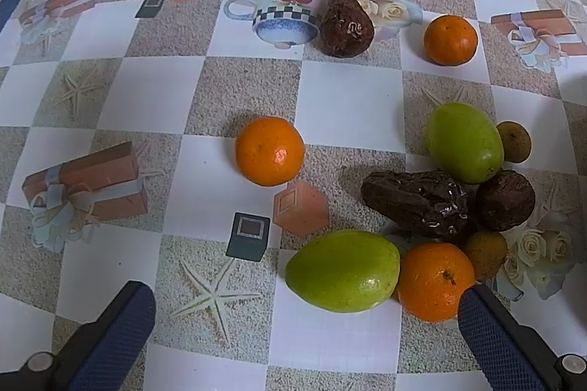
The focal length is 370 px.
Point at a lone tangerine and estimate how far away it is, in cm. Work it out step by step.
Pixel: (269, 151)
Edge pixels: (234, 151), (305, 151)
Span in pixels = 305 - 234 = 71 px
Actual span ≈ 3.6 cm
Depth = focal length · actual span / span in pixels = 370 · 3.6 / 71 = 18.8 cm
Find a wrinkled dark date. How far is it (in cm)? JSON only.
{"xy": [416, 202], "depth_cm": 16.6}
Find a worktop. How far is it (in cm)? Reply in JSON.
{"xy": [118, 91], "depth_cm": 22.6}
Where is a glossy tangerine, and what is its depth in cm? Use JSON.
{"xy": [436, 281], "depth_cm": 15.2}
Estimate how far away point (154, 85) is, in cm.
22.7
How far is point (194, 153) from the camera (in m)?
0.21
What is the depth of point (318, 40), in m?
0.24
